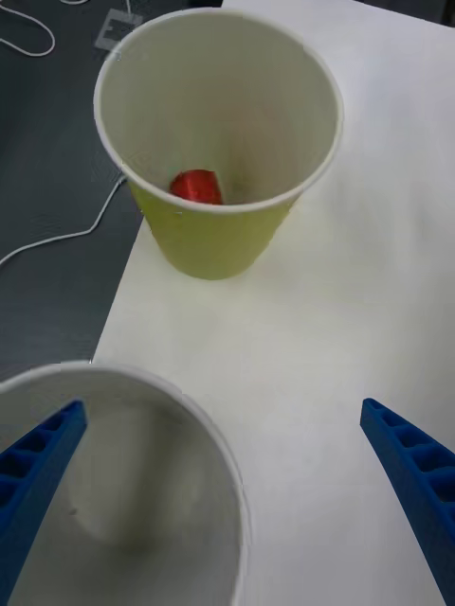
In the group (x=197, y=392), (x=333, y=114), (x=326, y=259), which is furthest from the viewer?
(x=326, y=259)

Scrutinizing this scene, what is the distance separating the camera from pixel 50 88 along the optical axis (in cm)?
156.2

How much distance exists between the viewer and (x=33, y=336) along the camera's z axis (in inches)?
48.18

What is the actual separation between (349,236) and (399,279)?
9.6 centimetres

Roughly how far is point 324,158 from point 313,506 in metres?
0.387

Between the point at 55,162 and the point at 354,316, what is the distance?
4.526 feet

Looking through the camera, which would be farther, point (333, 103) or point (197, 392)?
point (197, 392)

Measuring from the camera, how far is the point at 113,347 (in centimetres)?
47.8

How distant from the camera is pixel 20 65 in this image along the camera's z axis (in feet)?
5.215

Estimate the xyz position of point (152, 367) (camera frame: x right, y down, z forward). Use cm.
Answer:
(-9.4, 8.0, 47.5)

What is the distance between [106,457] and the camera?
0.438 meters

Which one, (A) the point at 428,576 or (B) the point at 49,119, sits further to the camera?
(B) the point at 49,119

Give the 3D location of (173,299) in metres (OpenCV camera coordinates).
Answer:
(-0.070, -0.007, 0.504)

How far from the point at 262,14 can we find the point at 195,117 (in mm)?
408

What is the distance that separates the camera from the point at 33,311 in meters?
1.251

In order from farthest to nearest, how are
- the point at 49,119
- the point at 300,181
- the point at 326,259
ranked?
1. the point at 49,119
2. the point at 326,259
3. the point at 300,181

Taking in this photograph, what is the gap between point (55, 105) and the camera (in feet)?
5.032

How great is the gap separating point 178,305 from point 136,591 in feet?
1.011

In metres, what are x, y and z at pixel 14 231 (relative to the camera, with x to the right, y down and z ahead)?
(-0.766, -0.267, 1.340)

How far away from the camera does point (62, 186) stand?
141.1 cm

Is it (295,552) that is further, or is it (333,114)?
(295,552)

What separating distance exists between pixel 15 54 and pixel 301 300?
1.849 meters

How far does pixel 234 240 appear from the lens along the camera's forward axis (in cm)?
35.6
